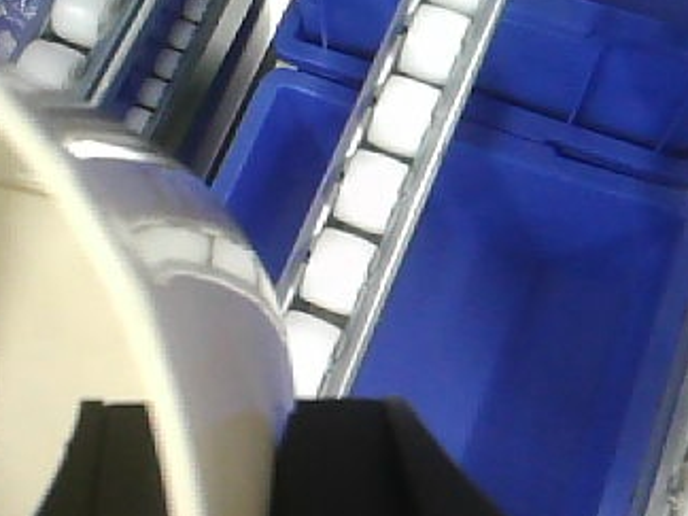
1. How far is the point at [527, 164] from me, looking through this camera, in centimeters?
approx. 80.4 centimeters
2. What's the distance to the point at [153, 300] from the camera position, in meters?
approx. 0.088 meters
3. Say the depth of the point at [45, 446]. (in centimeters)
approx. 16.6 centimeters
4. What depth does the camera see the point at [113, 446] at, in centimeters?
approx. 9.8 centimeters
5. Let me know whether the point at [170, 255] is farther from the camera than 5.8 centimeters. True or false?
true
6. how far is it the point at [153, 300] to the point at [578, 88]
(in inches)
approx. 27.2 inches
